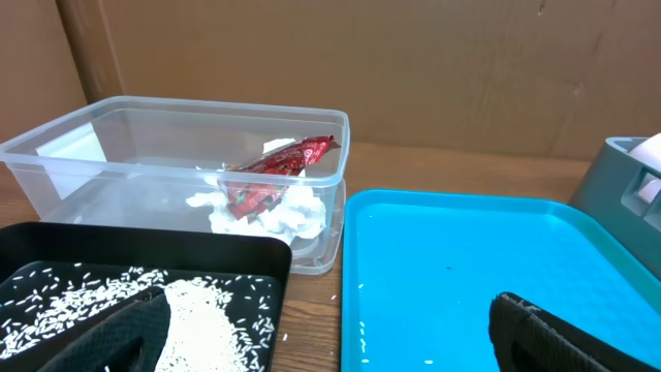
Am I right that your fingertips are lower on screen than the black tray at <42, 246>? Yes.
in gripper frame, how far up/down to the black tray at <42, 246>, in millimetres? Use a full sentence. The gripper's vertical error to the black tray at <42, 246>, expressed in its own frame, is 117 mm down.
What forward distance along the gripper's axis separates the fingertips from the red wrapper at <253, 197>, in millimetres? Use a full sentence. To be level with the red wrapper at <253, 197>, the gripper must still advance 187 mm.
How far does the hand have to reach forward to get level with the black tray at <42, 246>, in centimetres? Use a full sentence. In the pointing direction, the distance still to close between the jaws and the black tray at <42, 246> is 19 cm.
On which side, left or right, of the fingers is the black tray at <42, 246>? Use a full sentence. The side of the gripper that the black tray at <42, 246> is on is the left.
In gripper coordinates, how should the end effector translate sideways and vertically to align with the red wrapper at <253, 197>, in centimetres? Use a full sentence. The alignment correction needed for the red wrapper at <253, 197> in gripper coordinates is 7 cm to the left and 6 cm down.
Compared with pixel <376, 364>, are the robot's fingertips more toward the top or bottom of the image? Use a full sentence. The robot's fingertips are closer to the top edge than pixel <376, 364>.
